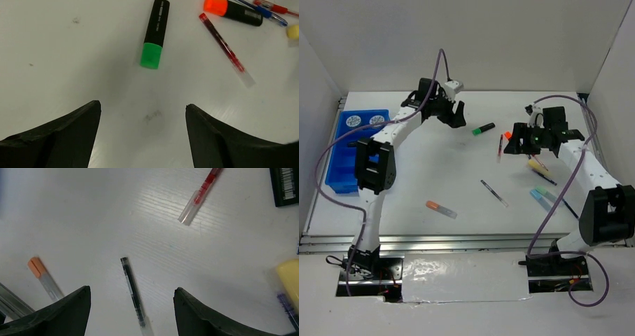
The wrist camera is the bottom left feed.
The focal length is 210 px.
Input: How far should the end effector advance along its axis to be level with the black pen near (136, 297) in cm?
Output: roughly 8.4cm
